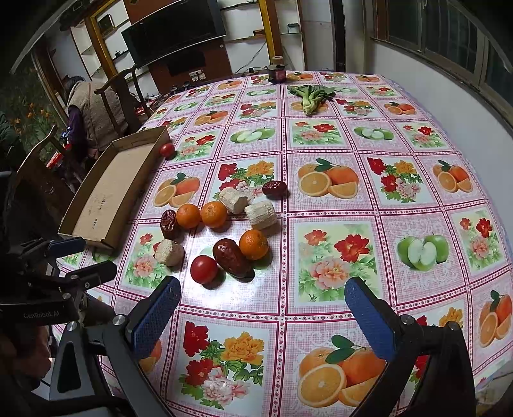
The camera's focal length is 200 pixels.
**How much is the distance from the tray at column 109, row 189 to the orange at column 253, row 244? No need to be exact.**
The orange at column 253, row 244 lies at a distance from the tray at column 109, row 189 of about 38 centimeters.

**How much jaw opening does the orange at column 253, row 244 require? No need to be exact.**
The estimated width of the orange at column 253, row 244 is 3 centimeters.

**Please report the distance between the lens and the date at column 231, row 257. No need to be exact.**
Along the camera's viewing axis, the date at column 231, row 257 is 20 centimeters out.

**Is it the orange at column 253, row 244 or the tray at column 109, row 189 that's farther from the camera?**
Looking at the orange at column 253, row 244 and the tray at column 109, row 189, the one further back is the tray.

